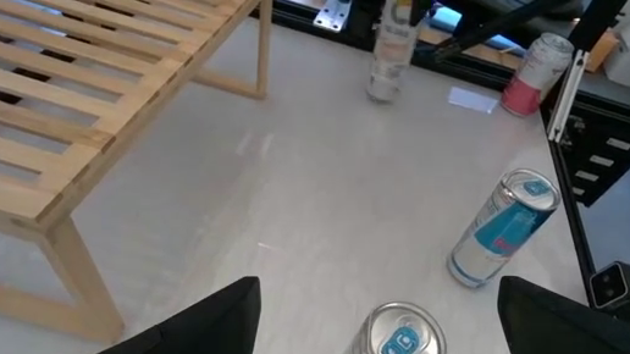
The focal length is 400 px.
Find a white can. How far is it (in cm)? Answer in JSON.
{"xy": [397, 37], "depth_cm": 53.7}
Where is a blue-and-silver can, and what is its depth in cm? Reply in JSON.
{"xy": [524, 200], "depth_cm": 33.5}
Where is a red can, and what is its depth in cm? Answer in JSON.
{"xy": [548, 54], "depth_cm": 61.2}
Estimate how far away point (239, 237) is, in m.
0.412
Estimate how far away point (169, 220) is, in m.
0.407
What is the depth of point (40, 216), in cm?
19.7
